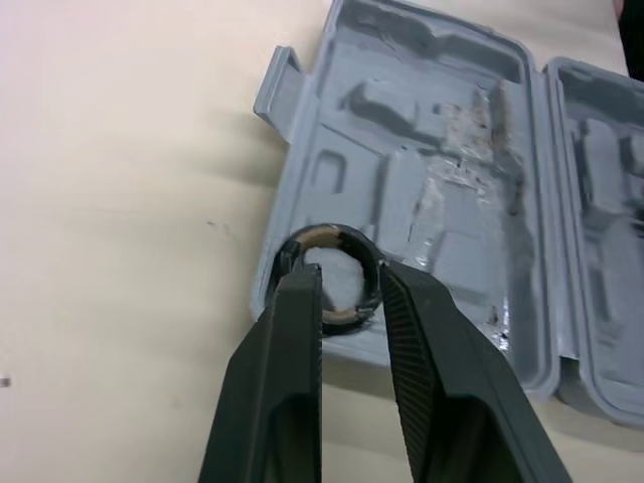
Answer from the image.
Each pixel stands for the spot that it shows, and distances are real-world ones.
**Question:** how far away is the spot at column 206, row 273 from the spot at column 408, row 105
Use a full sentence.
**Answer:** distance from the spot at column 408, row 105 to the spot at column 206, row 273 is roughly 12.6 centimetres

**Question:** What's the distance to the spot at column 206, row 273 from the camera position? Use a full sentence.
**Answer:** From the look of it, the spot at column 206, row 273 is 15.4 centimetres from the camera.

**Question:** For this image, determine the depth of the spot at column 391, row 215. Use a full sentence.
**Answer:** The spot at column 391, row 215 is at a depth of 16.9 centimetres.

**Question:** In this picture, how far from the camera is the spot at column 61, row 327? Use a full sentence.
**Answer:** From the viewpoint of this photo, the spot at column 61, row 327 is 13.8 centimetres away.

**Question:** Let me know the depth of the spot at column 408, row 105. Use a full sentence.
**Answer:** The spot at column 408, row 105 has a depth from the camera of 19.5 centimetres.

**Question:** What's the depth of the spot at column 387, row 238 in this frame? Use a full sentence.
**Answer:** The spot at column 387, row 238 is at a depth of 16.5 centimetres.

**Question:** I'd like the distance from the camera to the spot at column 633, row 309. Use a full sentence.
**Answer:** The spot at column 633, row 309 sits 18.3 centimetres from the camera.

**Question:** Compute the depth of the spot at column 245, row 314 in camera coordinates. Use a full sentence.
**Answer:** The estimated depth of the spot at column 245, row 314 from the camera is 15.0 centimetres.

